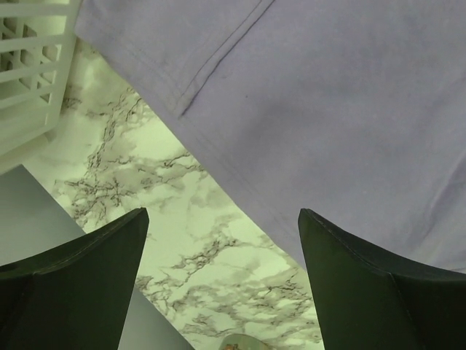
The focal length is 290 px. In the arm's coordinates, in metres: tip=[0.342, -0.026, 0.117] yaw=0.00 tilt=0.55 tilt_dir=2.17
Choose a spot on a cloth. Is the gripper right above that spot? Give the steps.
Cloth: at (324, 106)
Where the gripper would land: (267, 153)
Error right in the picture ≈ 0.041 m
Error up in the picture ≈ 0.041 m
Picture right, in the arm's axes = (cos(yaw), sin(yaw)) = (cos(0.00), sin(0.00)) = (1.000, 0.000)
Picture up, in the arm's axes = (-sin(yaw), cos(yaw)) = (0.000, 1.000)
Move = error right × picture right + error up × picture up = 0.041 × (1.000, 0.000) + 0.041 × (0.000, 1.000) = (0.041, 0.041) m
New position = tip + move = (0.342, -0.026) + (0.041, 0.041) = (0.383, 0.015) m
Distance to move = √(0.041² + 0.041²) = 0.058 m
Lined up (within 0.02 m)? 0.058 ≥ 0.02, so no
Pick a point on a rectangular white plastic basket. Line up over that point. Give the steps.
Rectangular white plastic basket: at (38, 39)
Where the gripper would land: (267, 153)
Error right in the picture ≈ -0.150 m
Error up in the picture ≈ 0.087 m
Picture right, in the arm's axes = (cos(yaw), sin(yaw)) = (cos(0.00), sin(0.00)) = (1.000, 0.000)
Picture up, in the arm's axes = (-sin(yaw), cos(yaw)) = (0.000, 1.000)
Move = error right × picture right + error up × picture up = -0.150 × (1.000, 0.000) + 0.087 × (0.000, 1.000) = (-0.150, 0.087) m
New position = tip + move = (0.342, -0.026) + (-0.150, 0.087) = (0.192, 0.061) m
Distance to move = √((-0.150)² + 0.087²) = 0.173 m
Lined up already (within 0.02 m)? 0.173 ≥ 0.02, so no
